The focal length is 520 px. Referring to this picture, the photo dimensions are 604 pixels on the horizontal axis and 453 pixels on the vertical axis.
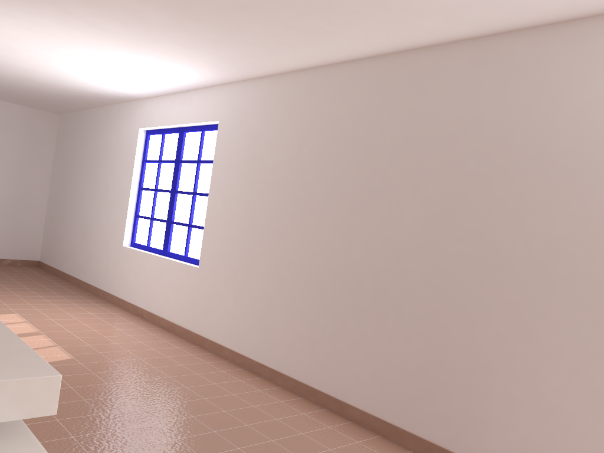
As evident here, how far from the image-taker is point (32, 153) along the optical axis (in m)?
8.29

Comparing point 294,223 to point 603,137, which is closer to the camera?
point 603,137

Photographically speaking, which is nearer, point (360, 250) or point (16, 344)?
point (16, 344)

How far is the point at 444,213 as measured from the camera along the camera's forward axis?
124 inches

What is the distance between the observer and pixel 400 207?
3394 mm

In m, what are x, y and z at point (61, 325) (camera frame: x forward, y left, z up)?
(4.95, 2.28, -0.94)

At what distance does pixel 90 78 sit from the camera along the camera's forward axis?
5609 mm

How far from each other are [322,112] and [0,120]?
619 cm

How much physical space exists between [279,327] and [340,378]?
72cm

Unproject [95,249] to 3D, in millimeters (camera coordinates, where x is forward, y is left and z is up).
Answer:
(6892, 2716, -299)

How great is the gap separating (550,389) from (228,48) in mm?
3103

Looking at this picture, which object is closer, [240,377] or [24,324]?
[240,377]

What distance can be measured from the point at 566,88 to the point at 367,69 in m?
1.41

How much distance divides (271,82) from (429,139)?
1.77 m

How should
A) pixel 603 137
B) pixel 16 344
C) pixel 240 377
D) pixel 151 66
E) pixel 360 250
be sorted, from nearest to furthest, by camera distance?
pixel 16 344 → pixel 603 137 → pixel 360 250 → pixel 240 377 → pixel 151 66

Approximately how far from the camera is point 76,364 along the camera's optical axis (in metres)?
3.88

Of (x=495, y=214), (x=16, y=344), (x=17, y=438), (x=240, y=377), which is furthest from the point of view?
(x=240, y=377)

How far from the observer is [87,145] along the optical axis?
7.49 meters

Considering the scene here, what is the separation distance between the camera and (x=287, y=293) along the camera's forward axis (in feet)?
13.4

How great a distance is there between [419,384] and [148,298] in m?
3.49

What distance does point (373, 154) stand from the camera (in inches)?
142

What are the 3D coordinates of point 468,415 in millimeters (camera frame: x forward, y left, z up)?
(2914, -925, -1053)

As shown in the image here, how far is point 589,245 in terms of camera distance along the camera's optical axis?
255cm
